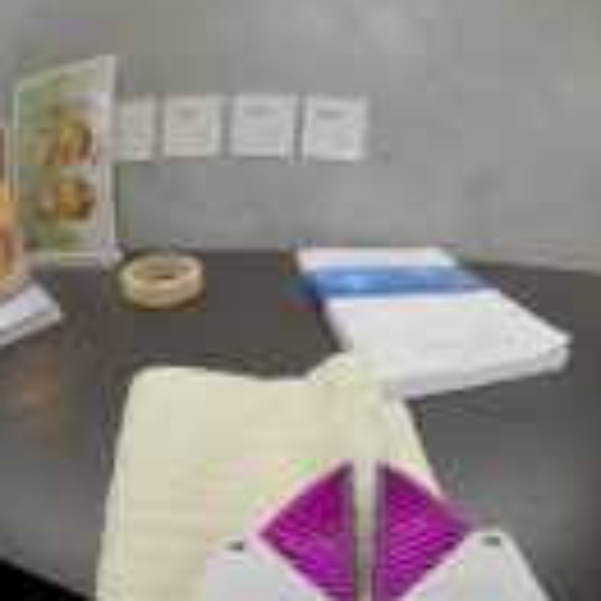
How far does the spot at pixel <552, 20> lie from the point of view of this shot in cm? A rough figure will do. 44 centimetres
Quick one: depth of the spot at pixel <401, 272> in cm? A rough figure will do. 49 centimetres
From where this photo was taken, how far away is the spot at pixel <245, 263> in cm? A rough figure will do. 56 centimetres
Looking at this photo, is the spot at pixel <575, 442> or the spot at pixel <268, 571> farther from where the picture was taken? the spot at pixel <575, 442>
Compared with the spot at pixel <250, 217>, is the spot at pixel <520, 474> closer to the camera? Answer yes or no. yes
